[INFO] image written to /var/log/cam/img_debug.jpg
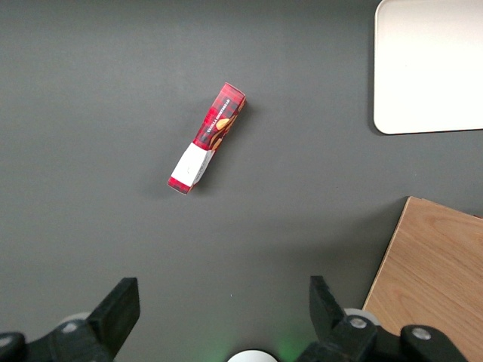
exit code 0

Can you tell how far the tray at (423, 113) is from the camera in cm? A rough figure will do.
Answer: 61 centimetres or so.
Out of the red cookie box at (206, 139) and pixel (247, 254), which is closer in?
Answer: The nearer one is the red cookie box at (206, 139).
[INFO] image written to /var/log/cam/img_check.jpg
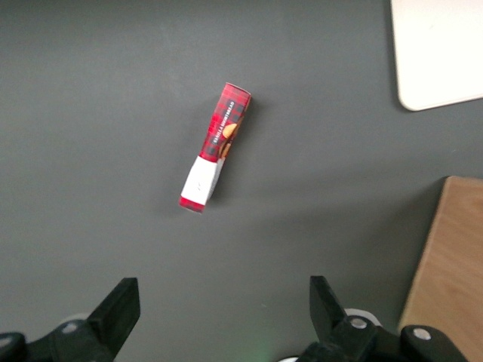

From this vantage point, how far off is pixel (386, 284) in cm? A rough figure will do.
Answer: About 62 centimetres from the camera.
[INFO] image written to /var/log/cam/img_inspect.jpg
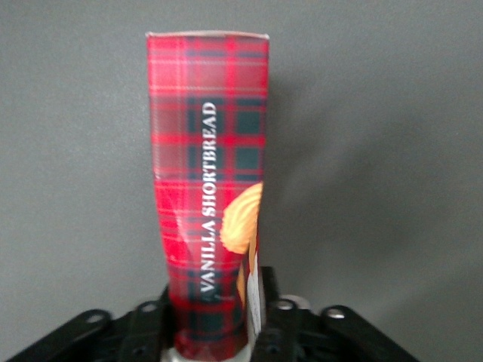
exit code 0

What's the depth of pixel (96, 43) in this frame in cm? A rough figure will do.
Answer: 18 centimetres from the camera.
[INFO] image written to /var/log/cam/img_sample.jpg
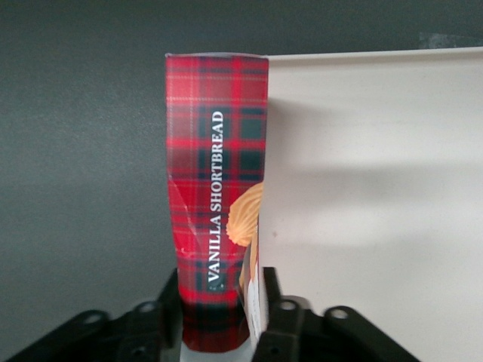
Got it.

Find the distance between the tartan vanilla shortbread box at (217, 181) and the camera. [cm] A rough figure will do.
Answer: Roughly 12 centimetres from the viewpoint.
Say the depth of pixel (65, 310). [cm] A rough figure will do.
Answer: About 23 centimetres.
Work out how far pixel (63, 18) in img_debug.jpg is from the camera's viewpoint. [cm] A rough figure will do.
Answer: Approximately 57 centimetres.
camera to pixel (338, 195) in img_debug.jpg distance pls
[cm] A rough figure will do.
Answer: Roughly 64 centimetres from the viewpoint.
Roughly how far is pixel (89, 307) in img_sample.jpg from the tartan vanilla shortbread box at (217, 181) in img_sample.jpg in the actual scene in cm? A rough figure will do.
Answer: Approximately 19 centimetres.
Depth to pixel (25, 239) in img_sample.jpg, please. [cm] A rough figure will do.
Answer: Somewhere near 22 centimetres.
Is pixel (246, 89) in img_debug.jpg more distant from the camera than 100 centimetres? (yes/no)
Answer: No
